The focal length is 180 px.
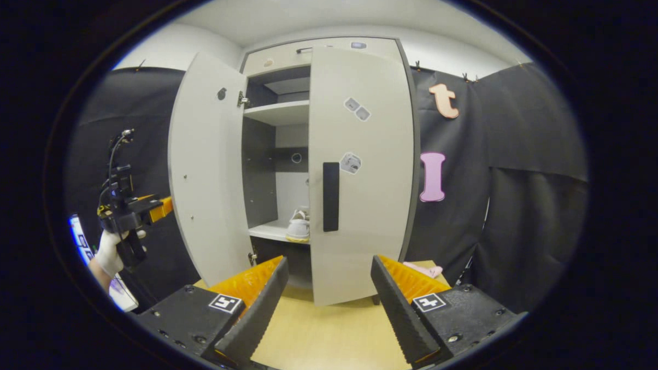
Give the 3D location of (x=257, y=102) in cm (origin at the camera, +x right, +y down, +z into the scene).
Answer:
(-25.5, -34.0, 52.9)

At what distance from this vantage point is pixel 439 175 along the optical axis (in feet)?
2.942

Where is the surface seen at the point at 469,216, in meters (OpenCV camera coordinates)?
(0.925, 0.218, 0.857)

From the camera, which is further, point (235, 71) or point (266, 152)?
point (266, 152)

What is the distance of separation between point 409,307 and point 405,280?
3.3 cm

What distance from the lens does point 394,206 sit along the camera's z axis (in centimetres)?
40.8

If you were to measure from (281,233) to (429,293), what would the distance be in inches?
21.02

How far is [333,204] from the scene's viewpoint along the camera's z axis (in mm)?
361

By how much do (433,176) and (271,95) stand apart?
975mm

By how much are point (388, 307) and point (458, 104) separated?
129.9cm

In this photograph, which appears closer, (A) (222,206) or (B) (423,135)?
(A) (222,206)

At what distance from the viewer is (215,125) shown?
35.5 centimetres

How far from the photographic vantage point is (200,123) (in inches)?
11.95

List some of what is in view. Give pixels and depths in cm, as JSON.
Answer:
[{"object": "white shoe", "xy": [298, 227], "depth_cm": 47.5}, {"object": "dark handle", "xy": [330, 197], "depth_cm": 35.7}, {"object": "pale shoe cabinet", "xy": [280, 113], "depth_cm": 52.7}]

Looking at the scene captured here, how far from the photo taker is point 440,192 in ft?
2.967

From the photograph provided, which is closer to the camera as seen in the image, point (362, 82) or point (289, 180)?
point (362, 82)

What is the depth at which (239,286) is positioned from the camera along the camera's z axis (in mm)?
85

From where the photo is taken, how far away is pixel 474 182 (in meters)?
0.833
